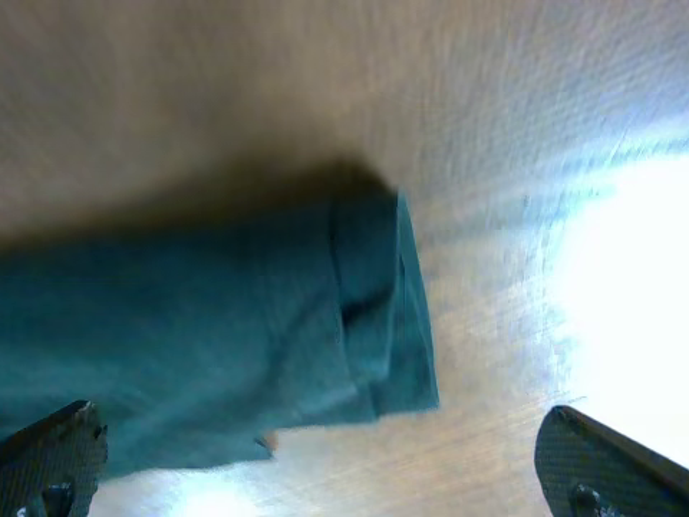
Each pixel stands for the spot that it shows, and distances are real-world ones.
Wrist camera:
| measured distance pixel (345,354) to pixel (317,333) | 1.3 centimeters. |
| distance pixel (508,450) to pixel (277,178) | 14.7 centimeters. |
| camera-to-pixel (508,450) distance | 19.9 centimeters. |
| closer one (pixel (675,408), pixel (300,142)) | Pixel (300,142). |
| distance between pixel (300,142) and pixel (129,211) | 7.1 centimeters. |
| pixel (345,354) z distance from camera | 17.2 centimeters. |
